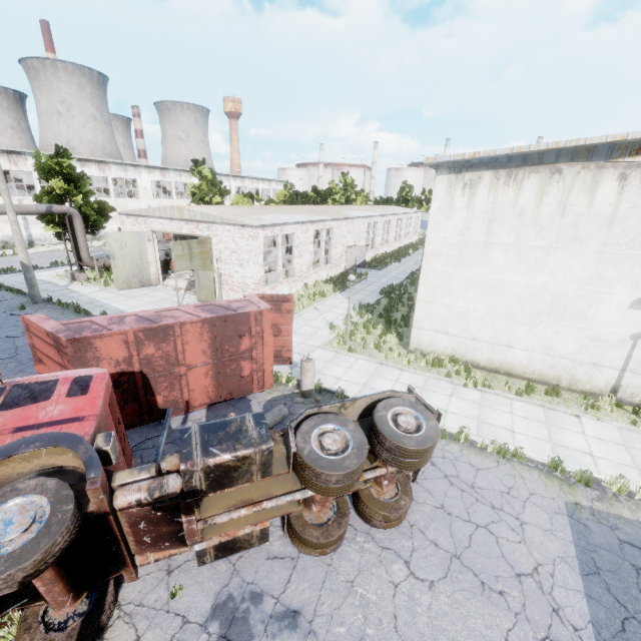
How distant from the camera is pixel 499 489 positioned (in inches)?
315

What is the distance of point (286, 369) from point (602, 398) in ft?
39.3

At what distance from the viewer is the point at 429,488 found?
7953 mm

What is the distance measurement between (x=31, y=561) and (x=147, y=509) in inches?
56.9

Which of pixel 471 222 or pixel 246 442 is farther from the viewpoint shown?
pixel 471 222

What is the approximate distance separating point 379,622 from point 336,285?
2113 centimetres

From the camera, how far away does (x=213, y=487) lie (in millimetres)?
5062

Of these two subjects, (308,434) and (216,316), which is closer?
(308,434)

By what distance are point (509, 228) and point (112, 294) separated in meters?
23.0

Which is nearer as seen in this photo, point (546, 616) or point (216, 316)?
point (546, 616)

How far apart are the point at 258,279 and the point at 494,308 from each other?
42.2 ft

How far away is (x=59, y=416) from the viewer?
5.29 m

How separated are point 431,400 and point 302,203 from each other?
1838 inches

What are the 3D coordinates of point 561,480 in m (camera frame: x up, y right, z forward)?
(-4.16, 6.28, 8.35)

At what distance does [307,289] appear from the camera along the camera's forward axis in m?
23.4

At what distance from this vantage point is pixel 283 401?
1109 centimetres

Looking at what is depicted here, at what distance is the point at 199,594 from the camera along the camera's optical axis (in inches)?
223

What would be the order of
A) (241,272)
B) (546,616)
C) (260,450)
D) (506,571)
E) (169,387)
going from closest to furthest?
1. (260,450)
2. (546,616)
3. (506,571)
4. (169,387)
5. (241,272)

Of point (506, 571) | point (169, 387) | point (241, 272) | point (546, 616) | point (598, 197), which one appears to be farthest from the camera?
point (241, 272)

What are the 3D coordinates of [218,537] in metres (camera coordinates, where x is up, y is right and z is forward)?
(-4.02, -1.88, 5.94)

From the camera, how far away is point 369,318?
18312 millimetres

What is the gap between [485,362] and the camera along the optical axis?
13.5m

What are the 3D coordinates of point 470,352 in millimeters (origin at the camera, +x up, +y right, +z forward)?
(-1348, 6398, 13695)
